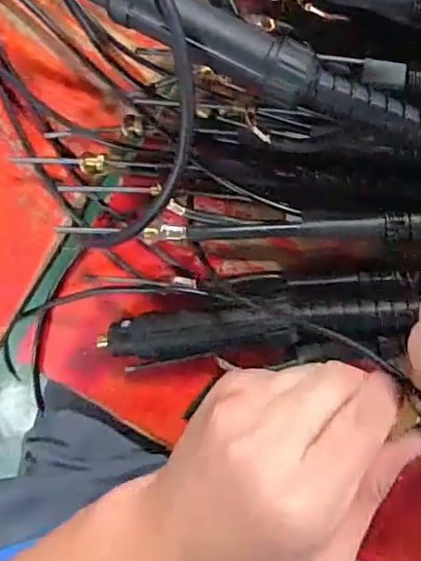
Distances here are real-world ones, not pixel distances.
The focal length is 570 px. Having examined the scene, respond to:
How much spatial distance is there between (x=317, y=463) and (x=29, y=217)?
0.228 meters

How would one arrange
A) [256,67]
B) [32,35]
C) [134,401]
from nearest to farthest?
[256,67]
[32,35]
[134,401]

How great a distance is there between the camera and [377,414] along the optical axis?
24.7 centimetres

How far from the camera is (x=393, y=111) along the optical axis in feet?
0.806

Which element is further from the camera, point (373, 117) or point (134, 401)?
point (134, 401)

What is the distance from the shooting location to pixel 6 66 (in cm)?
34.3

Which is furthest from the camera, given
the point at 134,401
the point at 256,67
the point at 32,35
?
the point at 134,401

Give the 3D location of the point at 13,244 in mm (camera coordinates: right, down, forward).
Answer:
(-117, -26, 371)

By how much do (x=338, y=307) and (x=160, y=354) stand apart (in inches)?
4.22

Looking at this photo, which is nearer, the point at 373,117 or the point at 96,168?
the point at 373,117

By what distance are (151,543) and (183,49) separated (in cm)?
20.6

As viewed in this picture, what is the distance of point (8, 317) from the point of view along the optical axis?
15.11 inches

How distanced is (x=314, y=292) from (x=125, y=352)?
11.5 cm

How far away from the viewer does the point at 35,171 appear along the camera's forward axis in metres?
0.357

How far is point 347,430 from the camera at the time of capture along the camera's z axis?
0.794 feet

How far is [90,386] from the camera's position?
0.403 meters

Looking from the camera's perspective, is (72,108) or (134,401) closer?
(72,108)

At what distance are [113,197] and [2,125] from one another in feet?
0.257

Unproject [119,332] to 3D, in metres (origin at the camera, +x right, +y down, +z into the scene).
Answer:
(-0.050, 0.026, 0.358)

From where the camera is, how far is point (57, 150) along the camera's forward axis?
0.353 m

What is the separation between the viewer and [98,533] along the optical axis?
28.3cm

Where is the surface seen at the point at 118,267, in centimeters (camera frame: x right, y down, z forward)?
(-5.4, -1.2, 37.1)

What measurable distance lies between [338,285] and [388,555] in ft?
0.651
